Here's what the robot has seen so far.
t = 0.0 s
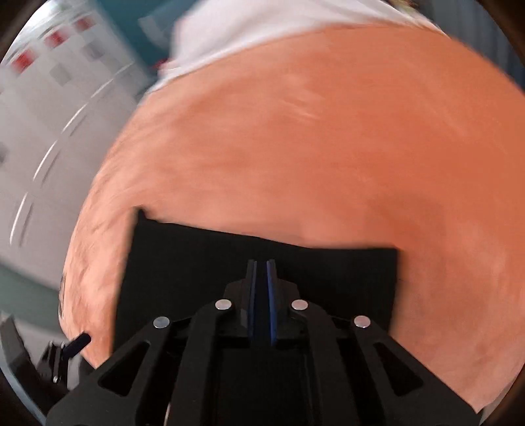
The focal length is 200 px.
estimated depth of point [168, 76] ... 86.5 centimetres
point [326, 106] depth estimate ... 27.8 centimetres
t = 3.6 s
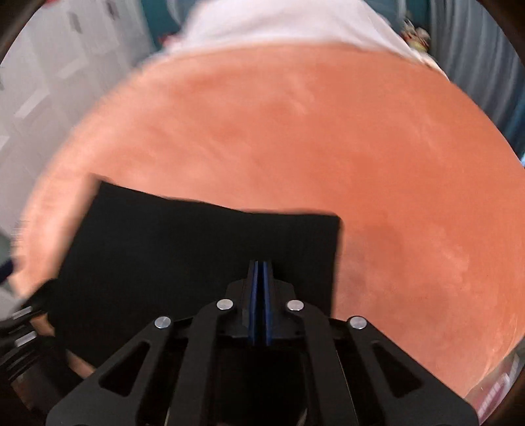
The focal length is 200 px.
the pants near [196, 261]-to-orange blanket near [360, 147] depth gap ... 9.3 centimetres
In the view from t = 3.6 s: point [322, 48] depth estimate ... 55.3 centimetres
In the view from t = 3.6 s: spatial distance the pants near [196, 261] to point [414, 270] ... 20.3 centimetres
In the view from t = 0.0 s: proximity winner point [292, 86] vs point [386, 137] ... Point [386, 137]
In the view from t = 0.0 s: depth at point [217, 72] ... 56.9 centimetres
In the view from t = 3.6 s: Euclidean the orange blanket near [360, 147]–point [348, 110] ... 10.2 centimetres
